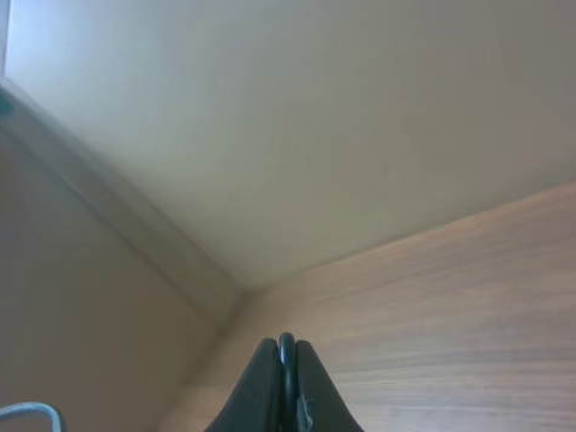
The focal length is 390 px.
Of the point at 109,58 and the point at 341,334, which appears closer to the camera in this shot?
the point at 341,334

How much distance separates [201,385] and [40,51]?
741mm

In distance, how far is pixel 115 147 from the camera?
85.5cm

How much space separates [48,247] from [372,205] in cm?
69.1

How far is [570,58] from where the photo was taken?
1.248 ft

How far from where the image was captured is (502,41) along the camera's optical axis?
398 mm

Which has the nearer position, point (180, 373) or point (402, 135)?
point (402, 135)

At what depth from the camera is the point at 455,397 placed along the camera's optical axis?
13.81 inches

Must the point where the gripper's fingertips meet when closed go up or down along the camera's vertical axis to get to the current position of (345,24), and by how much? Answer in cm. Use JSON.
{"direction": "up", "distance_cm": 26.2}

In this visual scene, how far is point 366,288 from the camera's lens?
60.4cm

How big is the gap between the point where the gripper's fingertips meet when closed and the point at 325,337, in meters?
0.52

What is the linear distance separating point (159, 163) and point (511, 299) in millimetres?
689

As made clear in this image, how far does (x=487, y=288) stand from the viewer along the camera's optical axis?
41.9 centimetres

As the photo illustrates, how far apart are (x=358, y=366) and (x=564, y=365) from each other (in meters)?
0.23

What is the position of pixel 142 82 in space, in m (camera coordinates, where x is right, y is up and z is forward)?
(-0.257, 0.236, 0.682)

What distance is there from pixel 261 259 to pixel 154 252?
0.27m

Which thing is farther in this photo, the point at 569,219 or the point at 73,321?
the point at 73,321

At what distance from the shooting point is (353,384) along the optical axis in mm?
464

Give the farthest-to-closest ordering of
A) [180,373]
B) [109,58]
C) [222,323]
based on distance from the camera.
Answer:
[222,323], [180,373], [109,58]

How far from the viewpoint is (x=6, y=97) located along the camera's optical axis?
2.908ft

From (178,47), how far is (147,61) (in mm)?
81

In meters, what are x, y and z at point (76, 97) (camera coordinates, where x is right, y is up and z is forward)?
(-0.441, 0.246, 0.803)

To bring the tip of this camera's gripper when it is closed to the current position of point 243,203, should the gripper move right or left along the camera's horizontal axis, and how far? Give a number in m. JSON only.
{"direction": "left", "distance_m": 0.090}

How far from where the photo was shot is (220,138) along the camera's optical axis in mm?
688

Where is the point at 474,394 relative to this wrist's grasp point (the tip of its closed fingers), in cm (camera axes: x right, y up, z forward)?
(16.4, -12.2, 24.4)

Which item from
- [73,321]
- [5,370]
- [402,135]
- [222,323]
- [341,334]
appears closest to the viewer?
[402,135]

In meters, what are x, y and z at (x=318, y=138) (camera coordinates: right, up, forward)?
(0.046, 0.117, 0.590)
